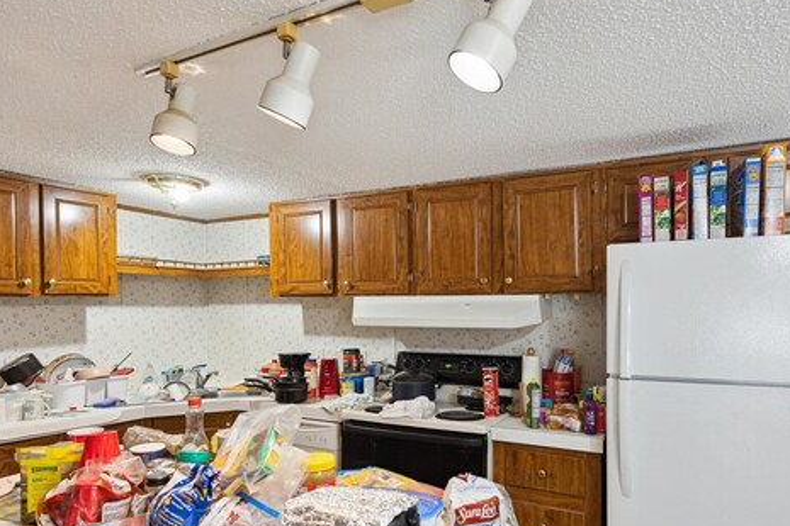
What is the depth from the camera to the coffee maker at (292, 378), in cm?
306.4
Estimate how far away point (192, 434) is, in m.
1.550
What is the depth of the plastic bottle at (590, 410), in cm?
232.0
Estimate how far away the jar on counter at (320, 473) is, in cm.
128.6
